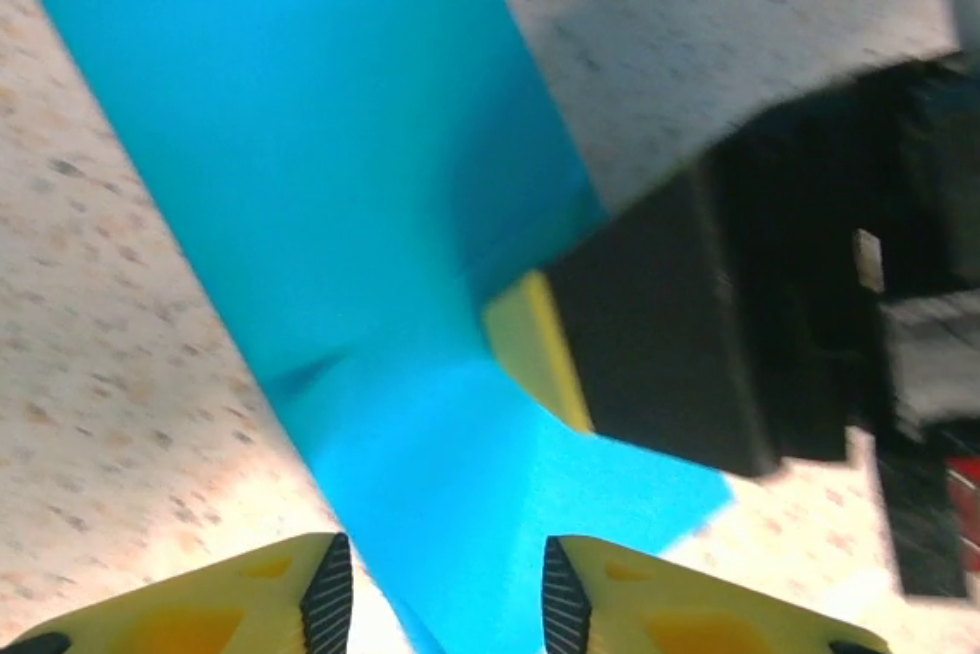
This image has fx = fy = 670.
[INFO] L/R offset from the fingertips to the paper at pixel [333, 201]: Left 2.7 centimetres
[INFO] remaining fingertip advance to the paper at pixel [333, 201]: 8.4 centimetres
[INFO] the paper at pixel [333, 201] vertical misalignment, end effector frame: Up 2.7 centimetres
